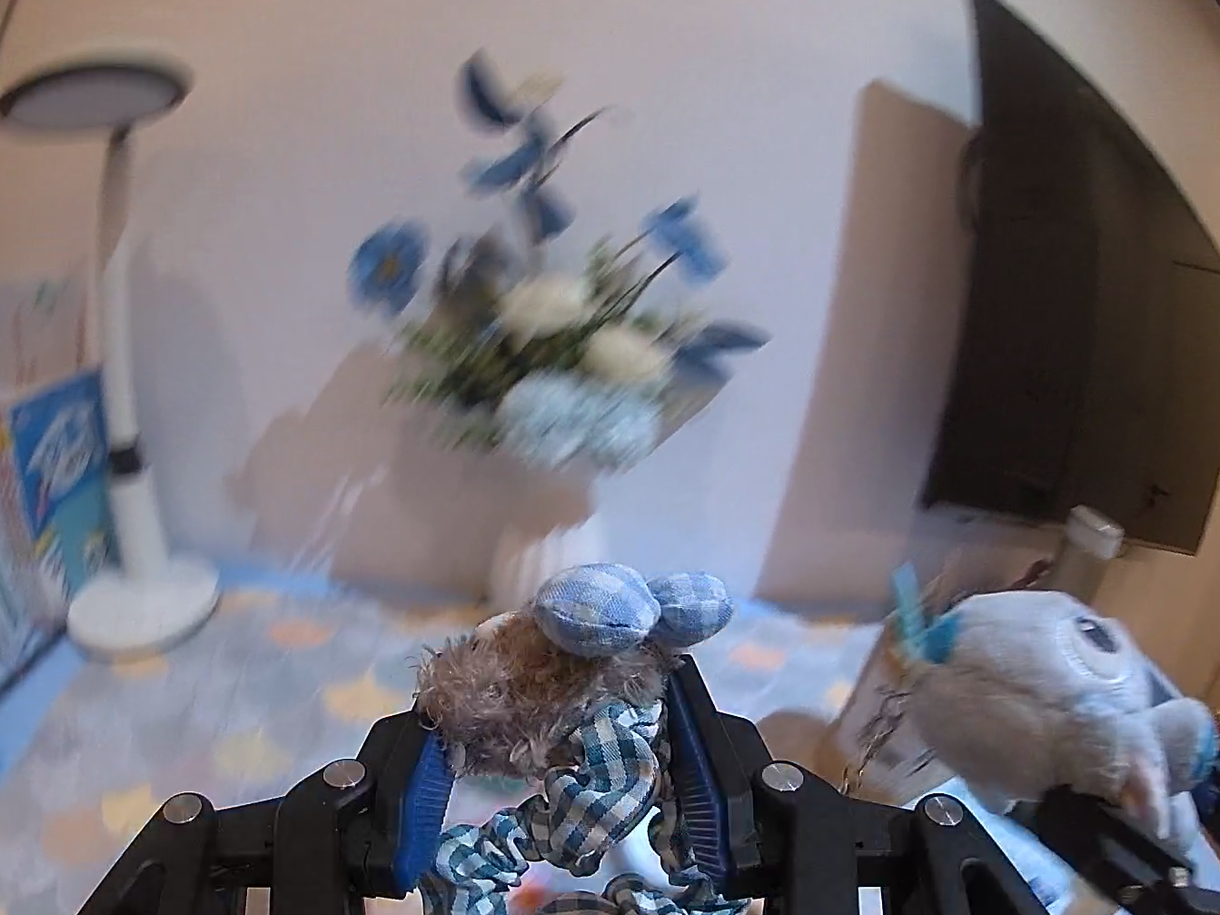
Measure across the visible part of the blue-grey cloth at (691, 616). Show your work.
True size ≈ 1.3 cm
Edges: (690, 572), (692, 644)
Size in pixels = sqrt((692 - 690)^2 + (644 - 572)^2) = 72 px
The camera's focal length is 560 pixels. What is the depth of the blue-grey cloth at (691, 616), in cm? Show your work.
Distance from the camera = focal length * true size / size in pixels = 560 * 1.3 / 72 = 10.1 cm
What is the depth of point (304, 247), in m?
0.380
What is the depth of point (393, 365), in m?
0.432
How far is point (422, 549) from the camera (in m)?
0.503
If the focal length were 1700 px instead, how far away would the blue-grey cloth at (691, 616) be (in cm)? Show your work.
Distance from the camera = focal length * true size / size in pixels = 1700 * 1.3 / 72 = 30.7 cm
